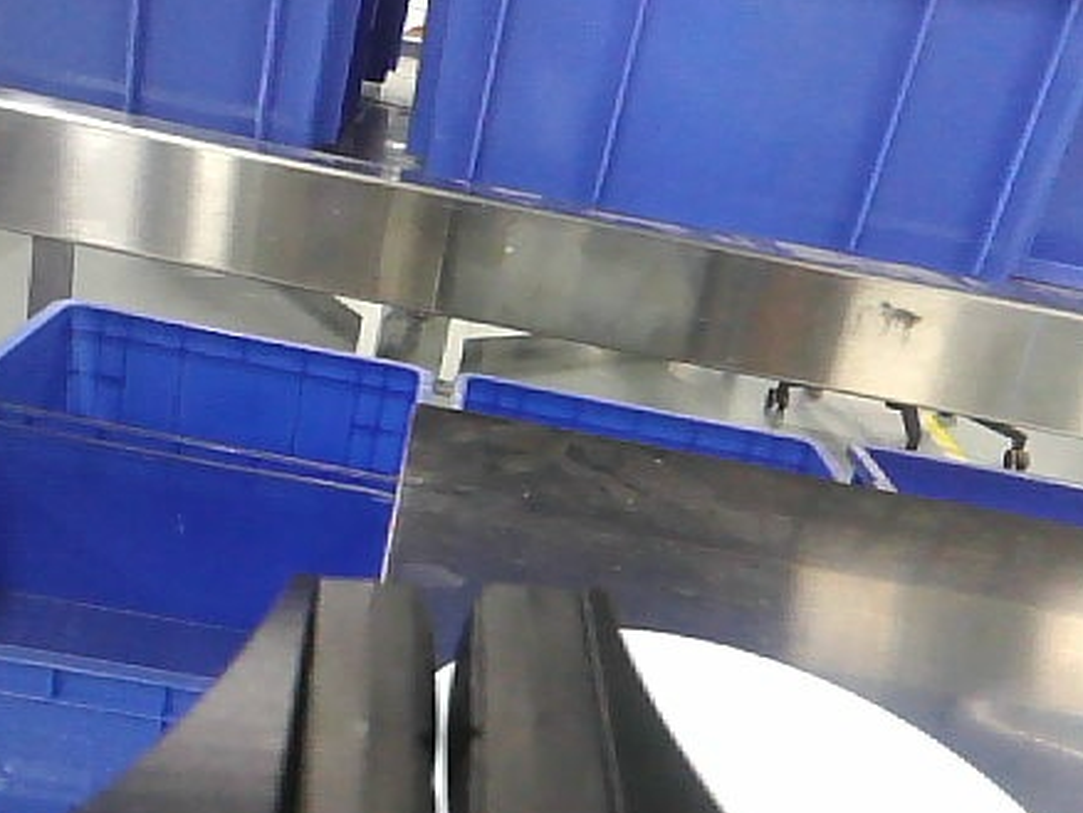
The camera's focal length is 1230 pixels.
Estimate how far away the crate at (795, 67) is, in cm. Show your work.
Real size ≈ 29.8 cm
Edge pixels: (433, 4), (1073, 116)
Apparent size = √((1073 - 433)² + (116 - 4)²) = 650 px
Depth = focal length × real size / apparent size = 1230 × 29.8 / 650 = 56.4 cm
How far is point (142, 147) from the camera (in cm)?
55.8
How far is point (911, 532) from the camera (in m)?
0.564
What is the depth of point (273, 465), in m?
1.109
